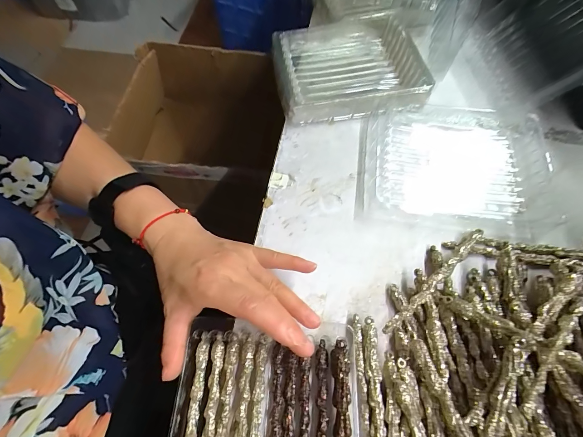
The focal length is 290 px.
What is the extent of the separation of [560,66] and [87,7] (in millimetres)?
1869

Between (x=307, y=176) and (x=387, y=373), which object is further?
(x=307, y=176)

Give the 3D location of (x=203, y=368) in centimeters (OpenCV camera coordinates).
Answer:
(-7.3, 12.4, 23.6)

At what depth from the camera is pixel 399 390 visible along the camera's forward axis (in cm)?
21.7

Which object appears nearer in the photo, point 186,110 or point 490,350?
point 490,350

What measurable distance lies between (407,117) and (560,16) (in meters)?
0.20

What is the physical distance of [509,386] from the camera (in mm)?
192

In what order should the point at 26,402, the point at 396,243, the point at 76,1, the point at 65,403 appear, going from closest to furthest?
the point at 26,402 < the point at 65,403 < the point at 396,243 < the point at 76,1

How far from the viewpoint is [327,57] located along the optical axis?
1.290ft

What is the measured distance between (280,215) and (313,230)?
0.04 m

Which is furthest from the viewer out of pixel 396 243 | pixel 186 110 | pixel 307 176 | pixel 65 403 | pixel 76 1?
pixel 76 1

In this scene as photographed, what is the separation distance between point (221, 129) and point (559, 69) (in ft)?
2.30

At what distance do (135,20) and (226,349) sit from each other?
1.85m

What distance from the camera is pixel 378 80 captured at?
0.38 meters

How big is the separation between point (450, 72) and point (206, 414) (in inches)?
18.58

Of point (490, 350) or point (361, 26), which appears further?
point (361, 26)

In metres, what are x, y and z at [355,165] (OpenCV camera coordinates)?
(0.074, -0.061, 0.331)

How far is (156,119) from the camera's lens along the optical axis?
0.89 meters

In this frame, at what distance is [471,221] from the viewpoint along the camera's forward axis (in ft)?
0.98

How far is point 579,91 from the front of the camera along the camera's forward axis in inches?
12.28

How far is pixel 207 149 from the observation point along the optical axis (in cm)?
87.4

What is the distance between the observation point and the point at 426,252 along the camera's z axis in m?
0.29

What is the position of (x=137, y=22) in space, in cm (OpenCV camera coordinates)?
(-79.8, -101.4, 148.1)
